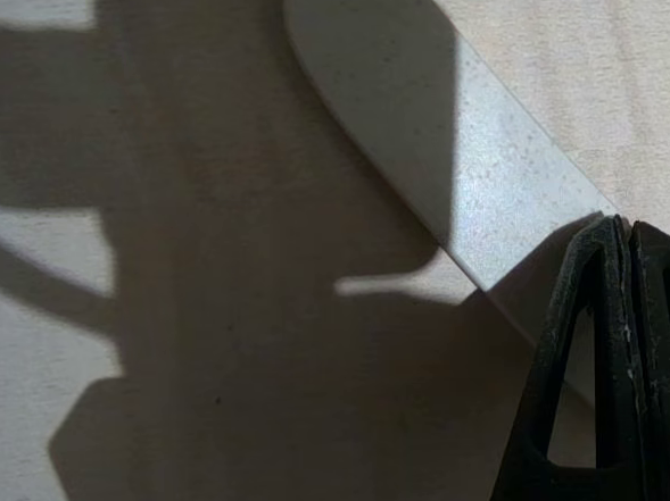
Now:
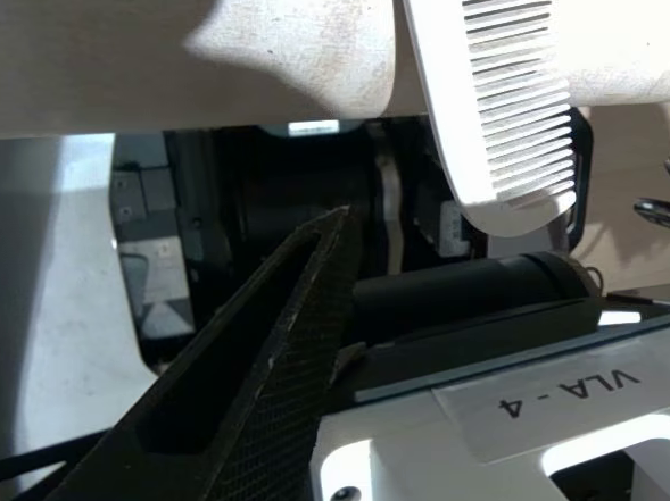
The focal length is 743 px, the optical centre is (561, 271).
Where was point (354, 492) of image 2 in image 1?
out of view
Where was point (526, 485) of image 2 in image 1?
out of view
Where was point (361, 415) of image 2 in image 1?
out of view
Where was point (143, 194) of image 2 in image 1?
out of view
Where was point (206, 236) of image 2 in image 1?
out of view
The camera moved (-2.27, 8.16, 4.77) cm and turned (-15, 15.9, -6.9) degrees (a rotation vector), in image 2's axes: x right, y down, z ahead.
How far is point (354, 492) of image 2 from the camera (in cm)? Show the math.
Same point in image 1: out of view, so can't triangulate
Estimated depth ≈ 27.4 cm
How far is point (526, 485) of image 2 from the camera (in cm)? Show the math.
Same point in image 1: out of view, so can't triangulate
Estimated depth ≈ 24.8 cm
